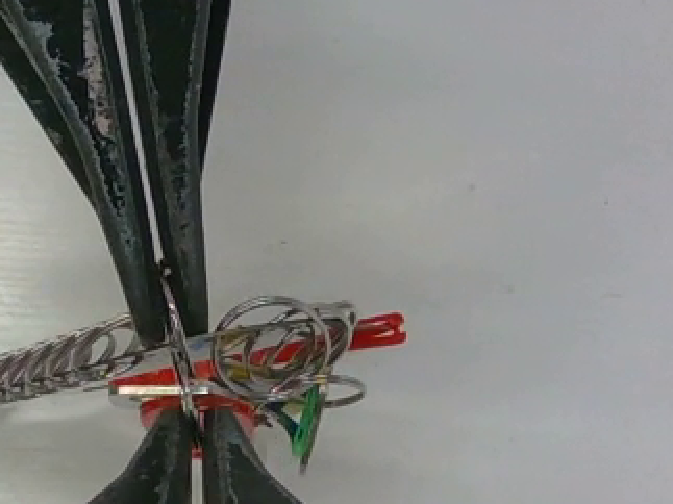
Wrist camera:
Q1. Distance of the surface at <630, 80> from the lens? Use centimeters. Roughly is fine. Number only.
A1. 37

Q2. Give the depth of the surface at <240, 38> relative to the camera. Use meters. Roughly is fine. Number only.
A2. 0.33

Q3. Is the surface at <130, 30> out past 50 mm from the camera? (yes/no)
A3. Yes

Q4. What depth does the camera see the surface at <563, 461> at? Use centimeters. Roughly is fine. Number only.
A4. 32

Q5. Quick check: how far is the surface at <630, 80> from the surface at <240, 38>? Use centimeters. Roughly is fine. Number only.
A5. 17

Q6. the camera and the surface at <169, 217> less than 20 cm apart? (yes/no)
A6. Yes

